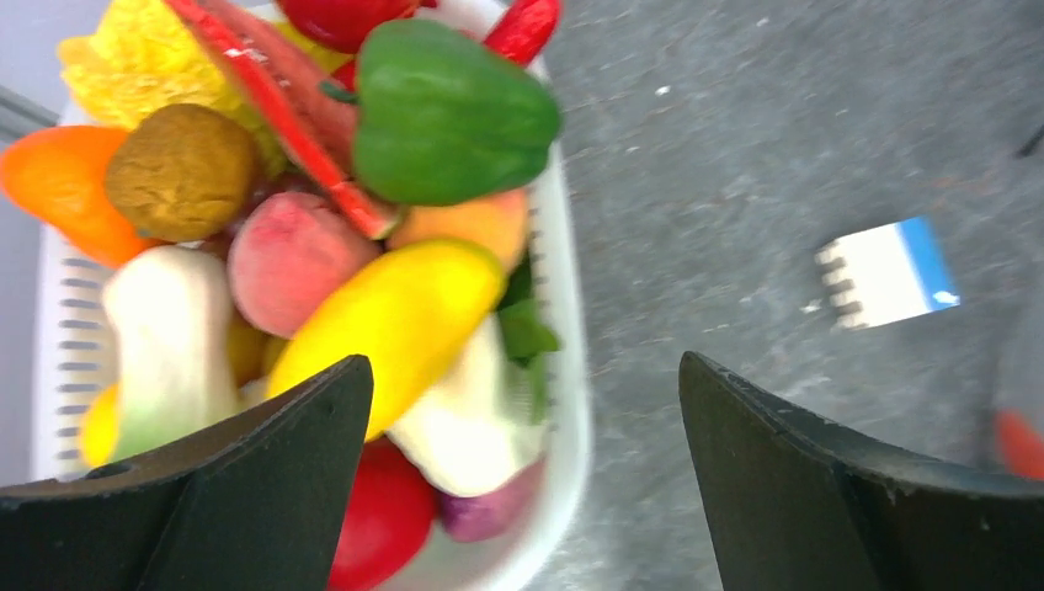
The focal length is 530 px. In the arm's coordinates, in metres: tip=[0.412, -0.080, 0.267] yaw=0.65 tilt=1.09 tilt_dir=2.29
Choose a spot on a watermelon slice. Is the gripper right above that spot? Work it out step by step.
Watermelon slice: pixel (277, 76)
Where the gripper would land: (555, 380)
Offset right in the image ≈ -0.118 m
Offset up in the image ≈ 0.135 m
Image right, in the arm's axes = (cos(yaw), sin(yaw)) = (cos(0.65), sin(0.65)) = (0.796, 0.605)
Image up, in the arm's axes = (-sin(yaw), cos(yaw)) = (-0.605, 0.796)
Move = offset right × image right + offset up × image up = -0.118 × (0.796, 0.605) + 0.135 × (-0.605, 0.796) = (-0.176, 0.036) m
Target = tip + move = (0.412, -0.080) + (-0.176, 0.036) = (0.236, -0.044) m
Distance to move = √((-0.176)² + 0.036²) = 0.180 m
Lined up (within 0.02 m)? 0.180 ≥ 0.02, so no
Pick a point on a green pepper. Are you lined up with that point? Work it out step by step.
Green pepper: pixel (458, 129)
Where the gripper would land: (555, 380)
Offset right in the image ≈ -0.029 m
Offset up in the image ≈ 0.092 m
Image right, in the arm's axes = (cos(yaw), sin(yaw)) = (cos(0.65), sin(0.65)) = (0.796, 0.605)
Image up, in the arm's axes = (-sin(yaw), cos(yaw)) = (-0.605, 0.796)
Move = offset right × image right + offset up × image up = -0.029 × (0.796, 0.605) + 0.092 × (-0.605, 0.796) = (-0.079, 0.056) m
Target = tip + move = (0.412, -0.080) + (-0.079, 0.056) = (0.333, -0.024) m
Distance to move = √((-0.079)² + 0.056²) = 0.097 m
Lined up (within 0.02 m)? 0.097 ≥ 0.02, so no
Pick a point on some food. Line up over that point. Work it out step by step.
Food: pixel (56, 160)
Where the gripper would land: (555, 380)
Offset right in the image ≈ -0.227 m
Offset up in the image ≈ 0.102 m
Image right, in the arm's axes = (cos(yaw), sin(yaw)) = (cos(0.65), sin(0.65)) = (0.796, 0.605)
Image up, in the arm's axes = (-sin(yaw), cos(yaw)) = (-0.605, 0.796)
Move = offset right × image right + offset up × image up = -0.227 × (0.796, 0.605) + 0.102 × (-0.605, 0.796) = (-0.242, -0.056) m
Target = tip + move = (0.412, -0.080) + (-0.242, -0.056) = (0.170, -0.136) m
Distance to move = √((-0.242)² + (-0.056)²) = 0.248 m
Lined up before moving (within 0.02 m)? 0.248 ≥ 0.02, so no
